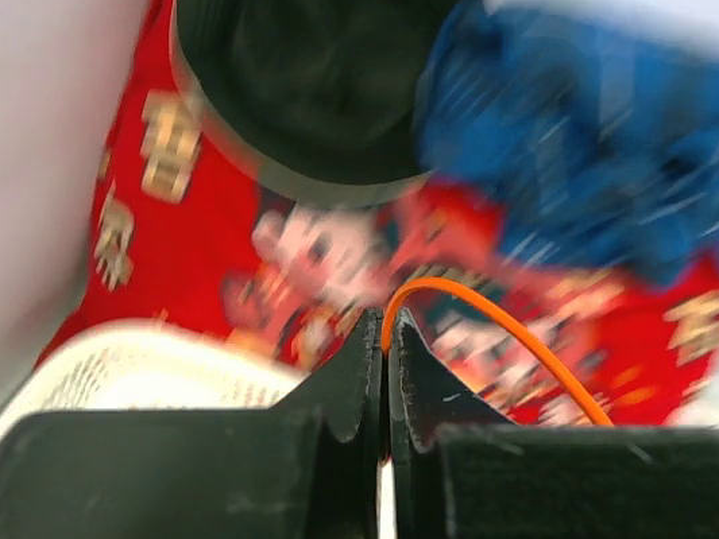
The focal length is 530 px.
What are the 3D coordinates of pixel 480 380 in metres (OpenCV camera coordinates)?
(0.100, 0.091, 0.433)

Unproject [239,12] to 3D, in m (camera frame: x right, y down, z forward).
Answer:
(-0.088, -0.188, 0.383)

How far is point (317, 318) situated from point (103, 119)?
25.4 centimetres

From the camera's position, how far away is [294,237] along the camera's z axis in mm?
427

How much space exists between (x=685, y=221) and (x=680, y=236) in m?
0.012

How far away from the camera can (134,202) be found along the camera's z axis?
0.444m

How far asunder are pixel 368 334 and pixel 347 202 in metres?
0.298

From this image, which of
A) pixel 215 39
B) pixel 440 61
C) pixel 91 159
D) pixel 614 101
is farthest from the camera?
pixel 91 159

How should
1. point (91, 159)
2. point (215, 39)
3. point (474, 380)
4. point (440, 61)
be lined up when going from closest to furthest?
point (215, 39) → point (440, 61) → point (474, 380) → point (91, 159)

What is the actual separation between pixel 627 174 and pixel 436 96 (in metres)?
0.151

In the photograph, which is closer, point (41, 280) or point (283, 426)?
point (283, 426)

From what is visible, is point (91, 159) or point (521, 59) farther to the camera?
point (91, 159)

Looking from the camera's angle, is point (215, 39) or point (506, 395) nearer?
point (215, 39)

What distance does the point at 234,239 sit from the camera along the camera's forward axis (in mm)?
431

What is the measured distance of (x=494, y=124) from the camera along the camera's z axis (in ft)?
1.257

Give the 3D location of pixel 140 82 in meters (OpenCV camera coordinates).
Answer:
(-0.180, -0.154, 0.435)

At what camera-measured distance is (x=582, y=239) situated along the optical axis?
390 millimetres

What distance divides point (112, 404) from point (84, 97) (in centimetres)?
27.0

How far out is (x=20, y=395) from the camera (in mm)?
410

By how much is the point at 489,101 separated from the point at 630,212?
0.130 m

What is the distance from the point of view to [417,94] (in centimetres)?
41.6

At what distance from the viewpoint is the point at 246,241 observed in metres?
0.430

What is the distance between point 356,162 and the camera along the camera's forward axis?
0.412 metres
